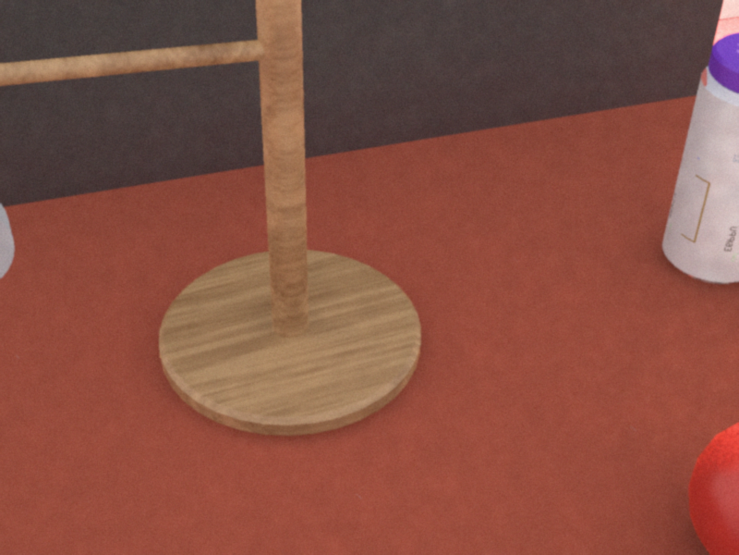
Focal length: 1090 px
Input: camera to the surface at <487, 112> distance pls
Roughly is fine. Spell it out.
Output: nine hundred thirty millimetres
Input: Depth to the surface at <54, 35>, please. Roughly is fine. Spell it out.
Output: seven hundred sixty-eight millimetres
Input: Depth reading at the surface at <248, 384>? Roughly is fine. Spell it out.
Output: five hundred ninety-seven millimetres
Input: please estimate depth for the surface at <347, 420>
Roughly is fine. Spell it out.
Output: five hundred eighty-seven millimetres
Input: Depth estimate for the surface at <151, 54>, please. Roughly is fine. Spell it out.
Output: four hundred ninety-seven millimetres
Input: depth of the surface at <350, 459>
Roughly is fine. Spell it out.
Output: five hundred seventy-four millimetres
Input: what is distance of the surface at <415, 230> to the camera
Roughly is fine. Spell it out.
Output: seven hundred thirty-four millimetres
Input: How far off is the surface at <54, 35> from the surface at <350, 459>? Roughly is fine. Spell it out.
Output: three hundred ninety-three millimetres
